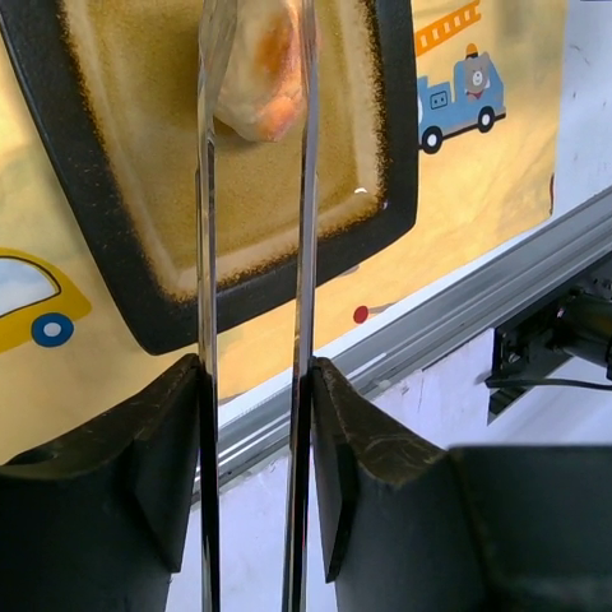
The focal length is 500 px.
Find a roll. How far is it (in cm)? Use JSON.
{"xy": [260, 70], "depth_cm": 20.6}
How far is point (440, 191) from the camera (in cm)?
36.0
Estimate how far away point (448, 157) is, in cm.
35.2
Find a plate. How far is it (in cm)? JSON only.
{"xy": [120, 268], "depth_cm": 22.9}
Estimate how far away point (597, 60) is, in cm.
40.7
